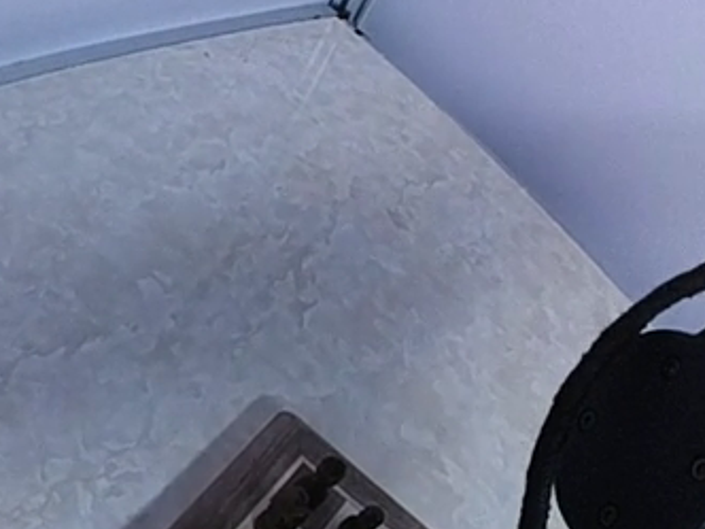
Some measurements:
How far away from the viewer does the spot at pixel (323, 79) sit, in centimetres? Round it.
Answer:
Around 67 centimetres.
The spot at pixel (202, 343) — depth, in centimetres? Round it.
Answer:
Roughly 43 centimetres.
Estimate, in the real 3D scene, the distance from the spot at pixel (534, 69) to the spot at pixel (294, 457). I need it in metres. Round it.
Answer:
Best guess: 0.51 metres.
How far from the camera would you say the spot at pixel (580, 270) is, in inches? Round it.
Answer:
I'd say 26 inches.
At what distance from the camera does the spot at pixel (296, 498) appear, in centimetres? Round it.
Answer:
32 centimetres from the camera.
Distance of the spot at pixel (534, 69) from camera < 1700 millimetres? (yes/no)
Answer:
yes
